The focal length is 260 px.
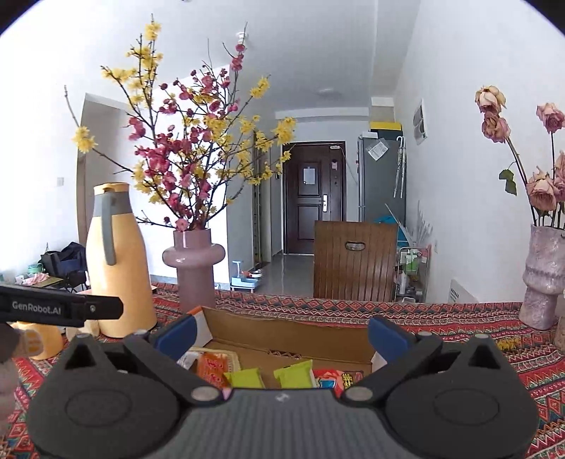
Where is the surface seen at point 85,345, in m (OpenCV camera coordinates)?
(-0.065, 0.030, 0.064)

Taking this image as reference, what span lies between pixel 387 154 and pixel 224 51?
218.2 cm

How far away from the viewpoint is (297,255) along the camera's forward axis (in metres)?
4.83

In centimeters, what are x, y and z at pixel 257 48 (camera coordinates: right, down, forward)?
(-28.0, -220.8, 215.7)

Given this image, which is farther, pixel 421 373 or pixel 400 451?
pixel 421 373

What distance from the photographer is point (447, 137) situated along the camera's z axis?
1.31 m

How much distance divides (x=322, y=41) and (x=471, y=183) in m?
2.06

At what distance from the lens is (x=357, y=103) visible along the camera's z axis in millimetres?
3585

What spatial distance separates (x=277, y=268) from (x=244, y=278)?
2.969 ft

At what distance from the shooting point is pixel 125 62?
1825 mm

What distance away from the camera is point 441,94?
126.9 centimetres

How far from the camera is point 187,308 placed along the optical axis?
1.899 ft

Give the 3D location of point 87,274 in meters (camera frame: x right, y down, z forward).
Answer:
(-1.814, 0.177, 1.937)

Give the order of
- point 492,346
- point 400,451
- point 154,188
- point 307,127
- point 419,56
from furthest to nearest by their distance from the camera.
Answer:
point 307,127 > point 419,56 > point 154,188 > point 492,346 > point 400,451

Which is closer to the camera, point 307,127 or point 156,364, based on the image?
point 156,364

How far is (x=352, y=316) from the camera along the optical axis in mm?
582

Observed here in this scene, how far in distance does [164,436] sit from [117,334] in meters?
0.53

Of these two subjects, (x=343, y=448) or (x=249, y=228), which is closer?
(x=343, y=448)

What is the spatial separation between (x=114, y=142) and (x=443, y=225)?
420.3 centimetres

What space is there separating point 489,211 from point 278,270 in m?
3.19

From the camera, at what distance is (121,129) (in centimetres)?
300.1

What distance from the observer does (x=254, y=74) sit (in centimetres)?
281.7

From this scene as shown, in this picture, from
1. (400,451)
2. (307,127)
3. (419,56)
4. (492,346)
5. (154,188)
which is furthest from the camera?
(307,127)
